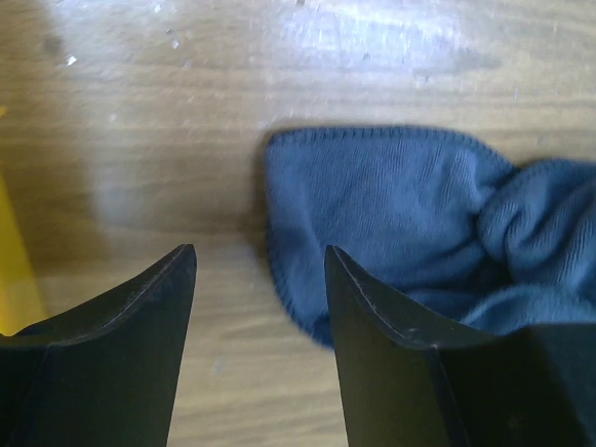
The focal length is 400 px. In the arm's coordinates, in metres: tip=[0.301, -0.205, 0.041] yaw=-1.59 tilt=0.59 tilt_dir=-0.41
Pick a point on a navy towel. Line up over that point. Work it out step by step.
Navy towel: at (386, 212)
Going straight down, the gripper lands at: (245, 228)
Gap right in the picture ≈ 0.064 m
Gap up in the picture ≈ 0.004 m
Picture right, in the arm's axes = (cos(yaw), sin(yaw)) = (cos(-1.59), sin(-1.59)) = (-0.019, -1.000)
Picture up, in the arm's axes = (-sin(yaw), cos(yaw)) = (1.000, -0.019)
Move = gap right × picture right + gap up × picture up = 0.064 × (-0.019, -1.000) + 0.004 × (1.000, -0.019) = (0.003, -0.064) m
Target = tip + move = (0.301, -0.205) + (0.003, -0.064) = (0.304, -0.269) m
Length of the move = √(0.003² + (-0.064)²) = 0.064 m
Lined up to begin with (within 0.02 m)? 0.064 ≥ 0.02, so no
